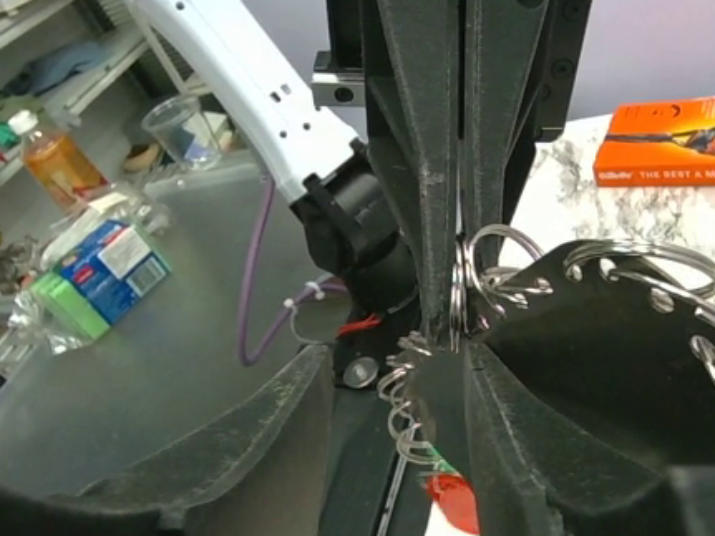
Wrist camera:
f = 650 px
Comparing the surface at (538, 404) with the surface at (292, 40), the nearer to the camera is the surface at (538, 404).
The surface at (68, 160) sits 90.8 cm from the camera.
Of the surface at (34, 492) and the surface at (481, 272), the one nearer the lens is the surface at (481, 272).
